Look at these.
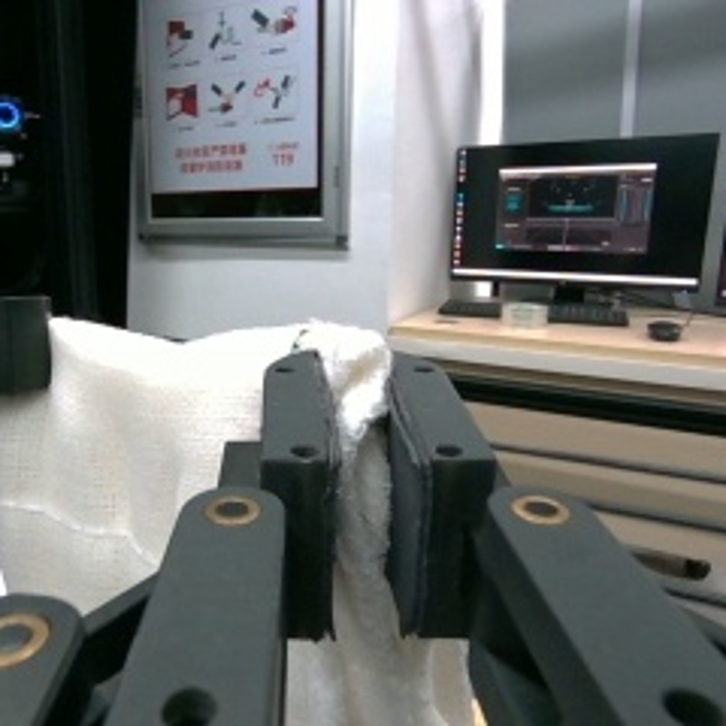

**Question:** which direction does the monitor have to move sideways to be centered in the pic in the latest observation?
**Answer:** left

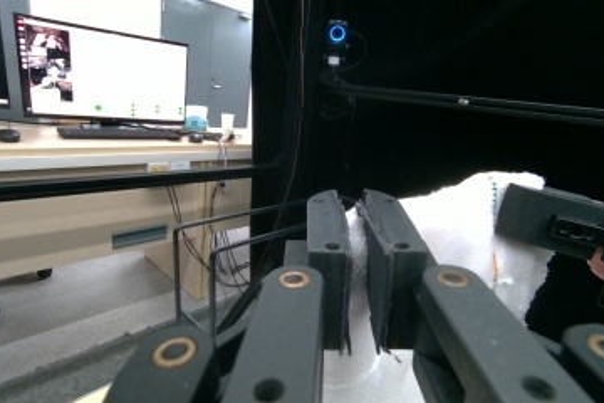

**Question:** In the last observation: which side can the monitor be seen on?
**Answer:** left

